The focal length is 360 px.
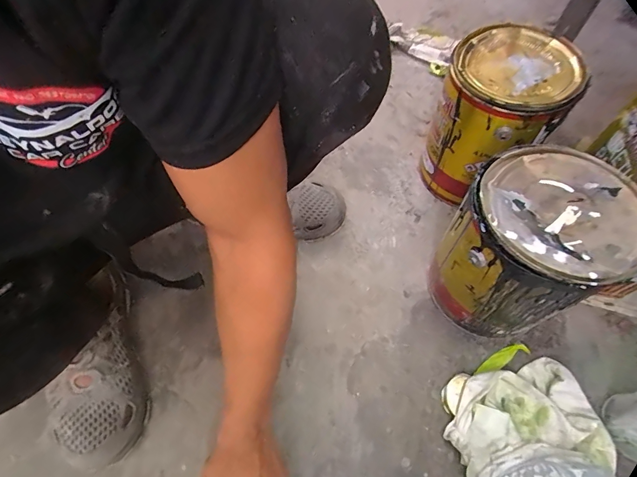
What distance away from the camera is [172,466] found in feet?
1.452

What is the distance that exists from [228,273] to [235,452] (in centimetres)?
19.7

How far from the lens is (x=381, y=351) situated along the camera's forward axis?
48.4cm

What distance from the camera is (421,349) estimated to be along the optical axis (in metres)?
0.483

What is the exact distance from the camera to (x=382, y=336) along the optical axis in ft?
1.615

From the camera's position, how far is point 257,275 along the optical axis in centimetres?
27.7

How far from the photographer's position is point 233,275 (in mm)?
282

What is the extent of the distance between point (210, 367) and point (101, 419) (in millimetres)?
135

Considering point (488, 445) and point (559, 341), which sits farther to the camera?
point (559, 341)

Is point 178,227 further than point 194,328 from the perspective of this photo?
Yes

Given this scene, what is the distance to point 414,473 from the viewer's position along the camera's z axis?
0.417 m

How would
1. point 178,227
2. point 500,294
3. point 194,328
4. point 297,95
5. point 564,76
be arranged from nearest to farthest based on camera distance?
point 297,95 < point 500,294 < point 564,76 < point 194,328 < point 178,227

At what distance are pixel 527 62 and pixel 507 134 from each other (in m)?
0.100

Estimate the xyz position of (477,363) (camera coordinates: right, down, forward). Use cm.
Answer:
(20.6, 16.2, 46.7)

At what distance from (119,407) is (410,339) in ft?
1.245

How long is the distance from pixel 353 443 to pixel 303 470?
67 millimetres

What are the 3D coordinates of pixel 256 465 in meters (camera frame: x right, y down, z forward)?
(-0.061, 0.223, 0.355)

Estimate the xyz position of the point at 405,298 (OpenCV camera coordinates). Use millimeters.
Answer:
(125, 87, 521)

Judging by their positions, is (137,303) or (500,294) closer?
(500,294)

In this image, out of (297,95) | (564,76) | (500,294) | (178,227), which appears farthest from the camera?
(178,227)

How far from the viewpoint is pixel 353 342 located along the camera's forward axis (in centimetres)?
49.1

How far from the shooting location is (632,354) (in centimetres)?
46.7

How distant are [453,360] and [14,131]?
19.25 inches
